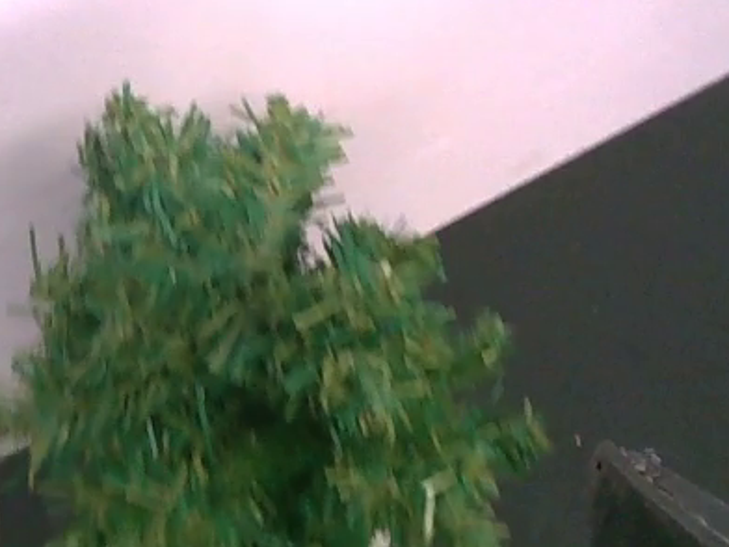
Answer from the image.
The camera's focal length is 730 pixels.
<question>Which is the closer of the two, the surface at 568,97 or the surface at 406,531?</question>
<answer>The surface at 406,531.</answer>
<question>Could you estimate how far the surface at 147,203 is from the camera? Round it. Don't use digits.</question>
<answer>Twenty centimetres.</answer>
<question>Of the two, the surface at 434,367 and the surface at 698,261, which one is farther back?</question>
<answer>The surface at 698,261.</answer>
<question>Camera-to-surface at 224,412 range? Round it. Don't use digits.</question>
<answer>Twenty-five centimetres.</answer>
<question>If I'm looking through this camera, how far away is the surface at 15,188? Round it. Don't use digits.</question>
<answer>Thirty-four centimetres.</answer>
